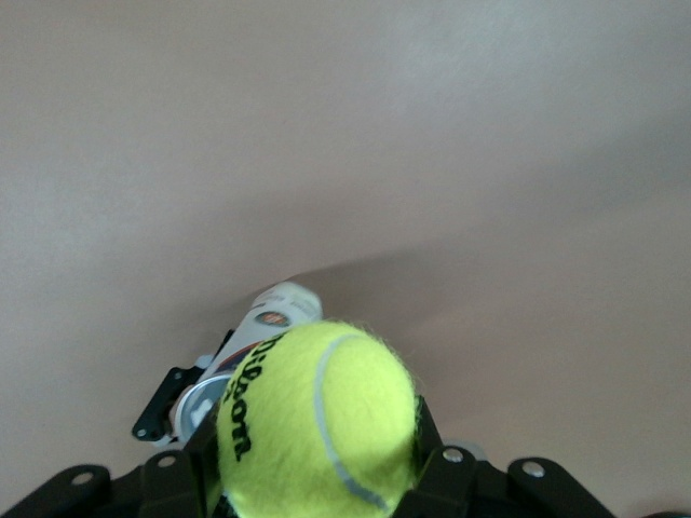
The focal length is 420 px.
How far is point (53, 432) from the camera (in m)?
0.49
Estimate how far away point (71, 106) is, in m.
0.39
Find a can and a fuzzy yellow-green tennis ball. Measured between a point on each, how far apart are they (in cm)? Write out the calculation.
Can: pixel (286, 307), depth ≈ 35.7 cm
Fuzzy yellow-green tennis ball: pixel (317, 409), depth ≈ 11.7 cm
Offset in the image plane ≈ 4.4 cm
Depth offset = 35.7 - 11.7 = 24.0 cm
Total distance = √(offset in the image plane² + depth offset²) = √(4.4² + 24.0²) = 24.4 cm
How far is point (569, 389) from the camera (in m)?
0.47
